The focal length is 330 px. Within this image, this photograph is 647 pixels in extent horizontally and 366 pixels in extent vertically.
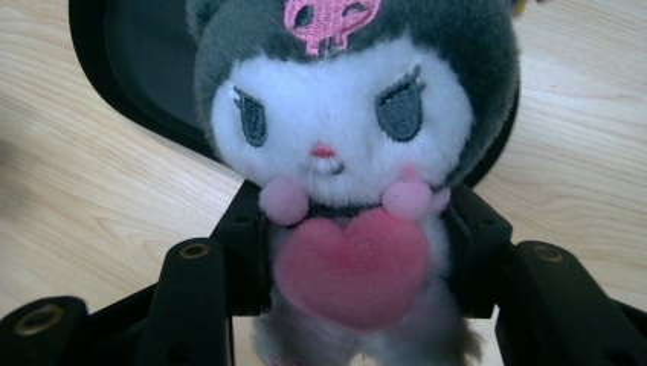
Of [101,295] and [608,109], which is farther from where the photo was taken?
[101,295]

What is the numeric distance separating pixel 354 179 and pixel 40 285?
1.103ft

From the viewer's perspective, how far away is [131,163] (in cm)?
25.7

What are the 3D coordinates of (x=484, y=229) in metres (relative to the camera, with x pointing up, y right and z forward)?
(-0.010, 0.036, 0.073)

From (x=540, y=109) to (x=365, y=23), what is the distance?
0.645 feet

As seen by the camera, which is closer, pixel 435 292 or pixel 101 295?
pixel 435 292

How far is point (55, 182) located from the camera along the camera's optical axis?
0.886ft

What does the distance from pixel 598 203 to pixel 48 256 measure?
16.33 inches

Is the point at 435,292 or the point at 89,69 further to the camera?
the point at 89,69

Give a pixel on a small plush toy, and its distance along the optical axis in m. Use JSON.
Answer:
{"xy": [347, 115], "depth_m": 0.065}

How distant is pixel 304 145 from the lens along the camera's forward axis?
7.0cm

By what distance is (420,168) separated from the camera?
0.233 ft

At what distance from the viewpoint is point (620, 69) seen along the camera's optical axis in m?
0.198

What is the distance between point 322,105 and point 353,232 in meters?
0.029

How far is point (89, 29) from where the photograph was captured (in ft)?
0.773

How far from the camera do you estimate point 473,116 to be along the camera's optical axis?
0.067 metres

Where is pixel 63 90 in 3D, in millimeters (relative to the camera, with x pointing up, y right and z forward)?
(74, -206, 262)

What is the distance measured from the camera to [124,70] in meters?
0.249
